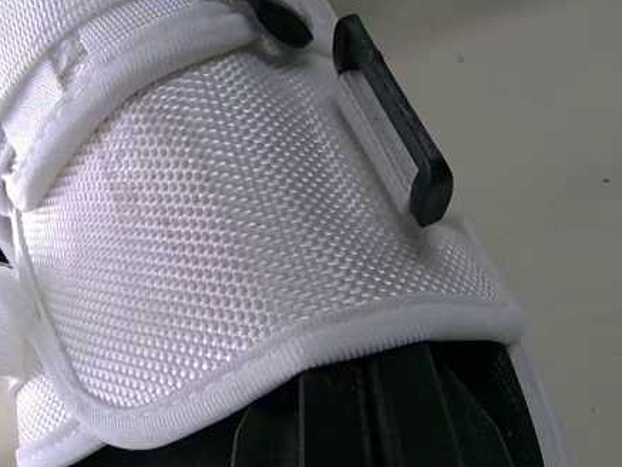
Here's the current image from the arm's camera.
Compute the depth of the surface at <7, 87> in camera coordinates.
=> 0.094 m
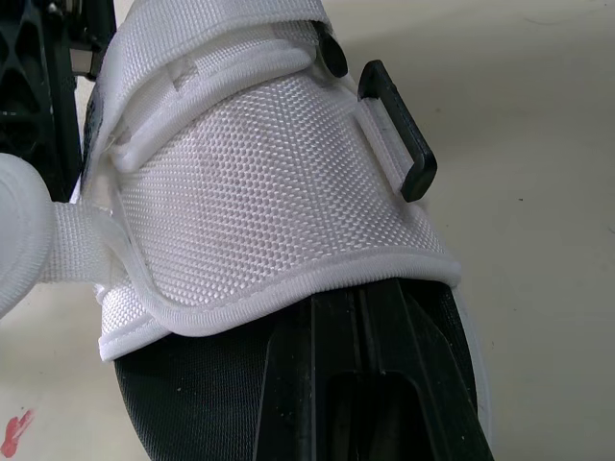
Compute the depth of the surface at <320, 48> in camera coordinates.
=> 0.095 m
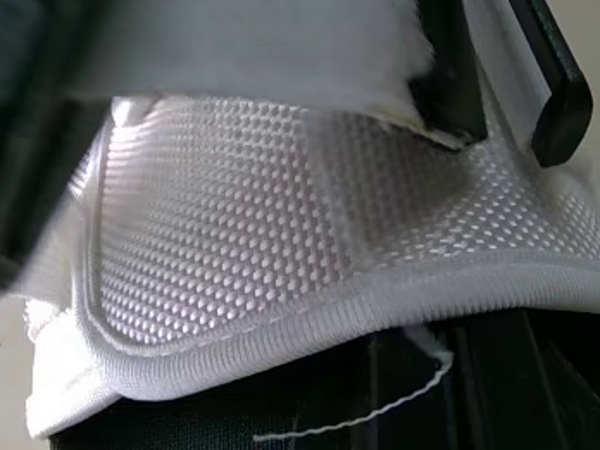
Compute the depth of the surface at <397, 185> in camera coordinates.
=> 0.075 m
